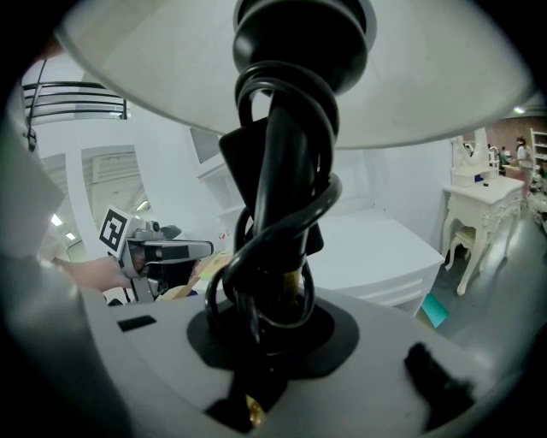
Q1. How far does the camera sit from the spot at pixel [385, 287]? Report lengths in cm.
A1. Depth: 29.0 cm.

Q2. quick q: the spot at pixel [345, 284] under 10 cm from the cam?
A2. no

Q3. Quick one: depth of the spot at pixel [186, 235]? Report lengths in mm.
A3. It's about 1209 mm away.

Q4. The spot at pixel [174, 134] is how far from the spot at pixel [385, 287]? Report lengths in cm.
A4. roughly 168.9 cm

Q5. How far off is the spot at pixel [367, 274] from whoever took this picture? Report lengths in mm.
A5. Depth: 327 mm.

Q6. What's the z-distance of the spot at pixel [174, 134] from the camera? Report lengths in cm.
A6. I'd say 87.7 cm.

